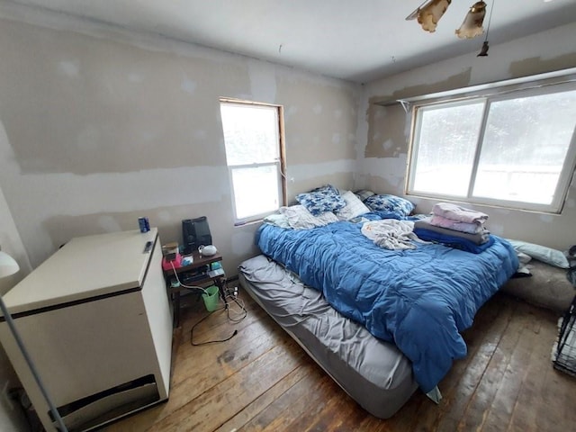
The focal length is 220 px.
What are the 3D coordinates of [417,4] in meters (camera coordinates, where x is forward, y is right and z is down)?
(1.54, 0.90, -1.47)

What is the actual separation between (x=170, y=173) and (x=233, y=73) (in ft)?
3.86

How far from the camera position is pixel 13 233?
1.46m

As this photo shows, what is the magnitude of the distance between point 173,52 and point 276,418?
9.03 ft

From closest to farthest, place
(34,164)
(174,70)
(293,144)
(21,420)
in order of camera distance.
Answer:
1. (21,420)
2. (34,164)
3. (174,70)
4. (293,144)

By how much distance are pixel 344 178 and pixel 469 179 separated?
5.10 feet

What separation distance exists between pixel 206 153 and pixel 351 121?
2.32 metres

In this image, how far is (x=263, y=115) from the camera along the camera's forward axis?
102 inches

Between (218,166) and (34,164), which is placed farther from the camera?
(218,166)

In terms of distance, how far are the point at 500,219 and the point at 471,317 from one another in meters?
1.76

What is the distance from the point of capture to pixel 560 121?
6.70 ft

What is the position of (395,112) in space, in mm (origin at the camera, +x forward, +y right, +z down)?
(3053, 1488, -1438)

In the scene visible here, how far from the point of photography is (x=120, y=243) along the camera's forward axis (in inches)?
59.0

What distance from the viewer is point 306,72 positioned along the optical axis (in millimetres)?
2748

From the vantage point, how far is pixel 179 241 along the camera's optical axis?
2.17m

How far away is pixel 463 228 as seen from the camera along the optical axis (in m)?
1.87

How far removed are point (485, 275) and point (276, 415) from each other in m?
1.64

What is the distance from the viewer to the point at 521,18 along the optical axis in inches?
68.9

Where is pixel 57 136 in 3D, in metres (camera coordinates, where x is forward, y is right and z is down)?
(1.56, -1.63, -0.56)

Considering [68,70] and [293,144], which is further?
[293,144]

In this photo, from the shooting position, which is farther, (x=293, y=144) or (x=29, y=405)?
(x=293, y=144)

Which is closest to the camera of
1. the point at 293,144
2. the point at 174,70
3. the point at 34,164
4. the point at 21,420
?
the point at 21,420

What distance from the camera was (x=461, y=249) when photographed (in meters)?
1.82
